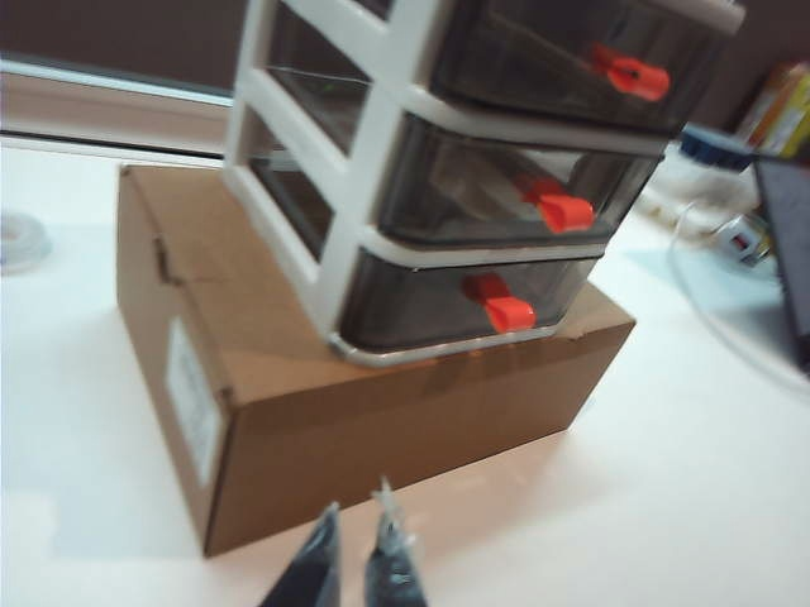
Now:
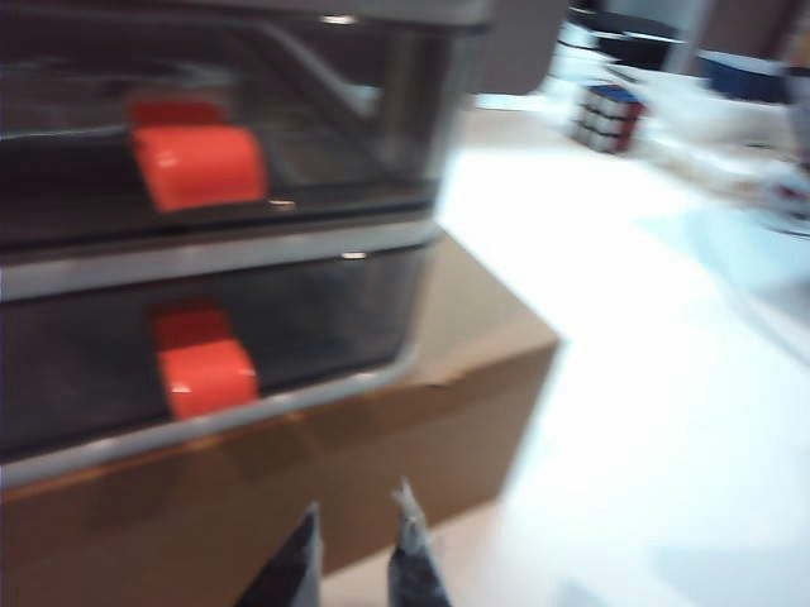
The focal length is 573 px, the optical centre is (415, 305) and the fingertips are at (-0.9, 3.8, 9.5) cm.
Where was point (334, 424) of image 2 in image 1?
[524, 354]
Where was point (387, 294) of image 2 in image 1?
[553, 282]
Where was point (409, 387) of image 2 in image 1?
[560, 338]
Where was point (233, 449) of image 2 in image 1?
[485, 359]
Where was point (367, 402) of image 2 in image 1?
[542, 344]
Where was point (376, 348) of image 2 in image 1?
[550, 312]
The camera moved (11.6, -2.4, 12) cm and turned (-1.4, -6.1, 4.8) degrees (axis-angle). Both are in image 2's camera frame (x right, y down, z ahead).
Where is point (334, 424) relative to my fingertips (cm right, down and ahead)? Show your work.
Match in image 1: (524, 354)
Lens distortion: small
Without the rotation = (524, 354) rotated by (1.4, 6.1, -4.8) degrees = (592, 329)
Shift in x = 592 - 334 = 258 px
Pixels from centre = 592 - 415 = 177 px
Depth = (focal length · move right - pixels from centre · move ahead) / shift = (573 · 11.6 - 177 · 12) / 258 = (6646.8 - 2124) / 258 = 4522.8 / 258 = 17.5 cm
Right of the camera = (x - centre x) · depth / focal length = (334 - 415) · 17.5 / 573 = -2.5 cm
Down from the camera = (y - centre y) · depth / focal length = (424 - 305) · 17.5 / 573 = 3.6 cm
From the fingertips = (right, down, depth) - fingertips = (-2.5, 3.6, 17.5) - (-0.9, 3.8, 9.5) = (-1.6, -0.2, 8.0) cm
Is that point where the fingertips would close? no
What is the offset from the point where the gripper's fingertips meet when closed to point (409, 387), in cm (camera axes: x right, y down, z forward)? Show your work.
Match in image 1: (560, 338)
Lens distortion: small
Without the rotation = (560, 338) rotated by (1.4, 6.1, -4.8) degrees = (629, 310)
Shift in x = 629 - 409 = 220 px
Pixels from centre = 629 - 415 = 214 px
Depth = (focal length · move right - pixels from centre · move ahead) / shift = (573 · 11.6 - 214 · 12) / 220 = (6646.8 - 2568) / 220 = 4078.8 / 220 = 18.5 cm
Right of the camera = (x - centre x) · depth / focal length = (409 - 415) · 18.5 / 573 = -0.2 cm
Down from the camera = (y - centre y) · depth / focal length = (387 - 305) · 18.5 / 573 = 2.6 cm
From the fingertips = (right, down, depth) - fingertips = (-0.2, 2.6, 18.5) - (-0.9, 3.8, 9.5) = (0.7, -1.2, 9.0) cm
Is that point where the fingertips would close? no
